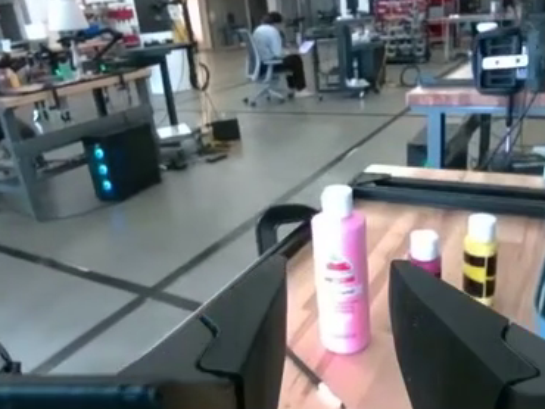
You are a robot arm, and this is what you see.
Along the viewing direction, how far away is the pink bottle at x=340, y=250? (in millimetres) 424 millimetres.
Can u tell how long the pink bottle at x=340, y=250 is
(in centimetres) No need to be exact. 17 centimetres.
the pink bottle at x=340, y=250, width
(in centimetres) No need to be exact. 5 centimetres.
